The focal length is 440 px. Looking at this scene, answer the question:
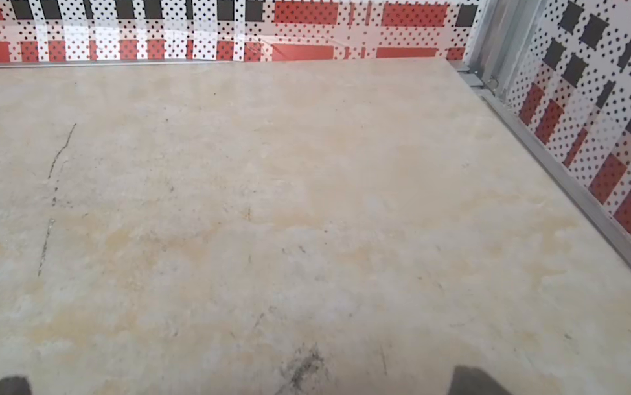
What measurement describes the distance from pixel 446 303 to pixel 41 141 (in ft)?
0.999

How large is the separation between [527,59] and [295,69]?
0.768 feet

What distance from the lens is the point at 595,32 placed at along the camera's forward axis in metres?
0.407

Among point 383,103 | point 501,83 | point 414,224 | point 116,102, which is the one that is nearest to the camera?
point 414,224

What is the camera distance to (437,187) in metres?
0.330

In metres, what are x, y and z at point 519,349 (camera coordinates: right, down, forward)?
(0.099, 0.070, 0.248)

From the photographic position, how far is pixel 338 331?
23.7 centimetres

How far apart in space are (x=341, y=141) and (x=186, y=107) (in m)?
0.137

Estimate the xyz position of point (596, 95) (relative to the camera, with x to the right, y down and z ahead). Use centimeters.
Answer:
(23.1, -8.3, 41.1)

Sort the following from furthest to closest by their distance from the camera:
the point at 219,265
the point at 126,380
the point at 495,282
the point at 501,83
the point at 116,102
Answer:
the point at 501,83 → the point at 116,102 → the point at 495,282 → the point at 219,265 → the point at 126,380

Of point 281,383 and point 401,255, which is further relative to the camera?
point 401,255

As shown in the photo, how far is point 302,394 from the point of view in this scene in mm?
211

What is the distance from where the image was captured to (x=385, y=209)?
1.007 ft

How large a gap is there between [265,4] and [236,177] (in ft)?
0.754

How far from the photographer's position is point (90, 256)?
24.4 cm

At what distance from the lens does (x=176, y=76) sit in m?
0.404

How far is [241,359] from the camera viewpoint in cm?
21.7

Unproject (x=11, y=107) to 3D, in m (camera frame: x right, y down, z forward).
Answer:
(-0.265, -0.073, 0.337)

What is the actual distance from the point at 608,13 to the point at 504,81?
10.7cm

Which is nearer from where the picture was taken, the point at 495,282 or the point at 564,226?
the point at 495,282

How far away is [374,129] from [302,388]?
217 mm

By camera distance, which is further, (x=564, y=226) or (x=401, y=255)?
(x=564, y=226)

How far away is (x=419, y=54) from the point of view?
505mm
